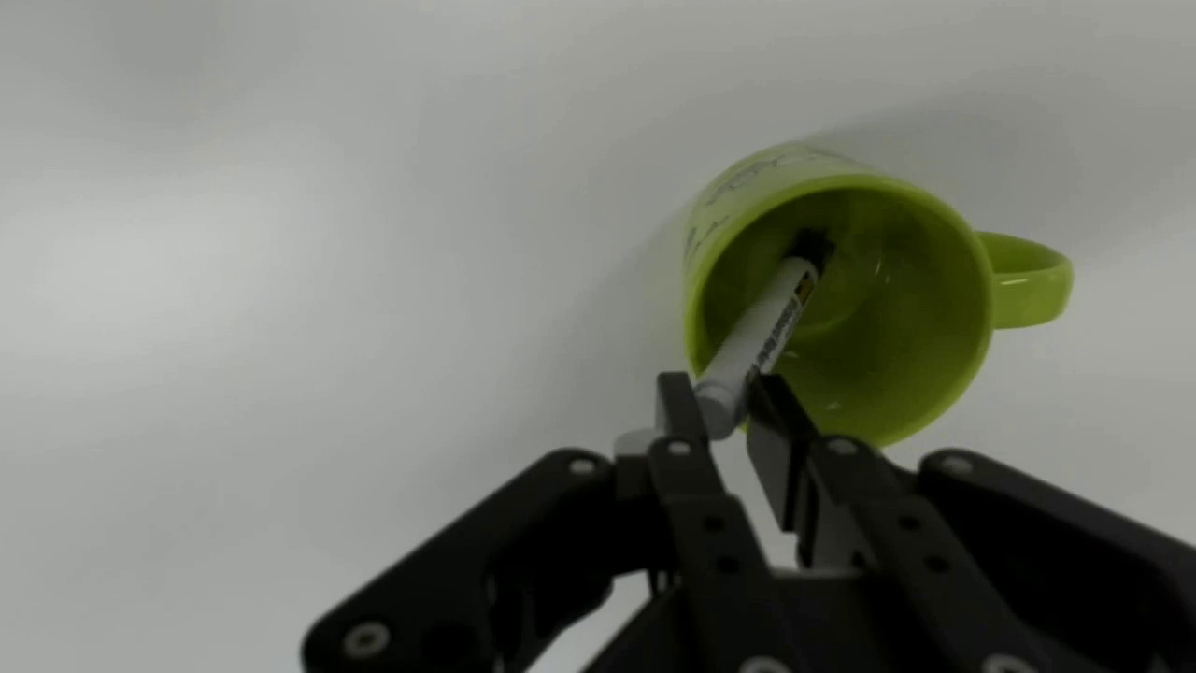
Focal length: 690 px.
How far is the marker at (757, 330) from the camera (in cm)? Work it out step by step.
Actual size ≈ 1.5 cm
Edge pixels: (738, 320), (784, 346)
Size in pixels = √((784 - 738)² + (346 - 320)²) = 53 px
Distance = focal length × actual size / size in pixels = 690 × 1.5 / 53 = 19.5 cm
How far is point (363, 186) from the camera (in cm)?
29.7
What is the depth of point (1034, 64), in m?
0.260
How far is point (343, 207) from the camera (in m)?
0.301
